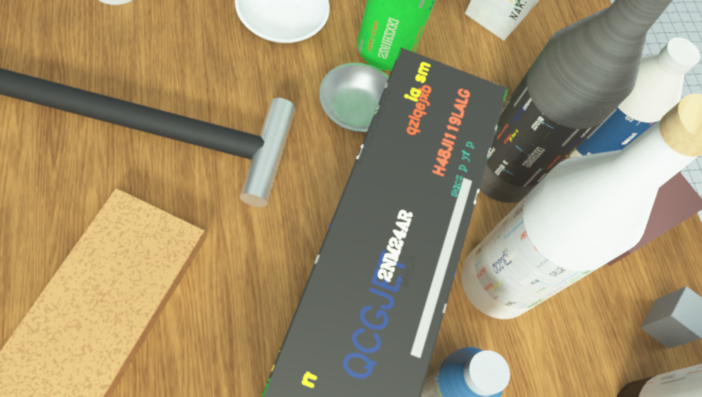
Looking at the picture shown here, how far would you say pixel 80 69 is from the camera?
2.057 ft

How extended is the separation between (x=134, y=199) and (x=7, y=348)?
0.512 ft

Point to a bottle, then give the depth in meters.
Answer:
(467,375), 0.444 meters

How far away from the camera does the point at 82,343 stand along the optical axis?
498 millimetres

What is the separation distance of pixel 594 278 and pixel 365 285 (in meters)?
0.44

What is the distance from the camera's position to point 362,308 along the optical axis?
248 millimetres

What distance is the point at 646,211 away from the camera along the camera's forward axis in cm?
39.8

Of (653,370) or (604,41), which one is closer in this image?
(604,41)

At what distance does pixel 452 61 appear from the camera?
70.4 cm

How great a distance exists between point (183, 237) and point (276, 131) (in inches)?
5.43

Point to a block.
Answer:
[675, 318]

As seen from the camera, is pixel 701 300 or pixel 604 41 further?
pixel 701 300

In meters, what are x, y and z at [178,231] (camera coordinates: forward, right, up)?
(0.548, -0.154, -0.030)

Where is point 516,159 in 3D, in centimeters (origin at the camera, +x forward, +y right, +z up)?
(56.6, 15.2, 3.6)

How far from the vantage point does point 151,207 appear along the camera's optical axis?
21.82 inches

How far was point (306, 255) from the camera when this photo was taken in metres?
0.58

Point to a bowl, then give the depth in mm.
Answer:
[353,94], 660 mm

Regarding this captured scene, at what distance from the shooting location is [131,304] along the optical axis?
1.694 ft

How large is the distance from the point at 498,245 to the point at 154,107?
14.35 inches

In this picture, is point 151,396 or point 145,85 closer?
point 151,396
